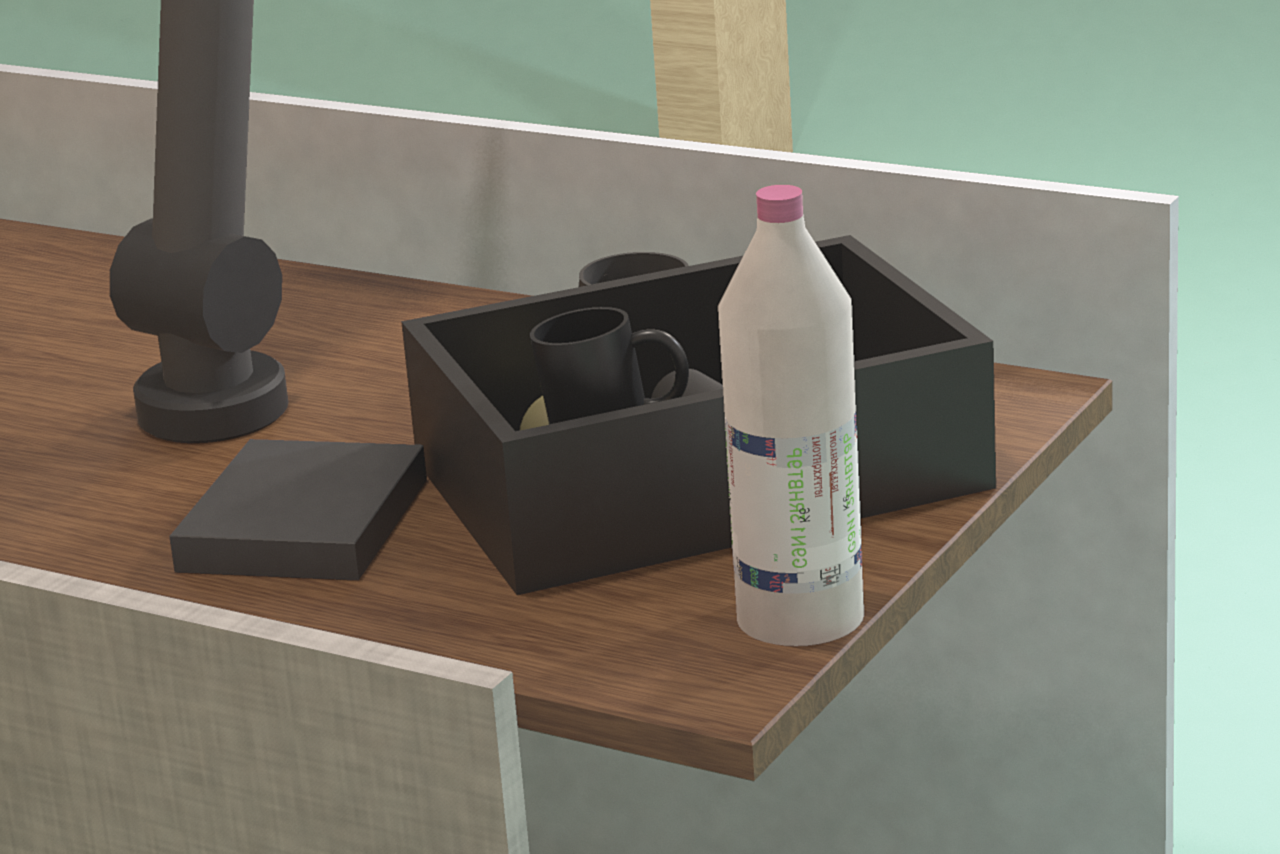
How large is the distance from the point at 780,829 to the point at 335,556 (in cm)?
88.4

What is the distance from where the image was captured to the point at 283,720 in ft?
5.395

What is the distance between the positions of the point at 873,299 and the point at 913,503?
213mm

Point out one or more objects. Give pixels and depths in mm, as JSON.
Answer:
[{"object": "bottle", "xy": [791, 434], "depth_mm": 1926}, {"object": "box", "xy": [300, 510], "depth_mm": 2170}]

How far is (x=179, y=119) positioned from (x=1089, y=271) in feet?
2.517

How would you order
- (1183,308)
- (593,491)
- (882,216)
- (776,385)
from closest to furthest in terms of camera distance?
(776,385)
(593,491)
(882,216)
(1183,308)

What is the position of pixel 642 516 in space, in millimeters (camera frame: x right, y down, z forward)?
(2, 64, 2099)

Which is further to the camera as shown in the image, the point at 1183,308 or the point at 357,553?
the point at 1183,308

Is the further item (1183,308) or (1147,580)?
(1183,308)

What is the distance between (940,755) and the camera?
2738 millimetres

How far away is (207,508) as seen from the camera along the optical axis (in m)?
2.184

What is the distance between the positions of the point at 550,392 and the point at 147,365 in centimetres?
55.8

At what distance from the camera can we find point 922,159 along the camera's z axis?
5.023m

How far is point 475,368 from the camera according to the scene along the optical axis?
2286 mm

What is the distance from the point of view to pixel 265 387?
2.386 meters

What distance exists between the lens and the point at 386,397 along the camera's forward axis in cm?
243.7

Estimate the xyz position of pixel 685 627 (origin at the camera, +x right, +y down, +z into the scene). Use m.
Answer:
(0.032, 0.139, 2.025)

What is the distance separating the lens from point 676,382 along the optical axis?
2.128 meters
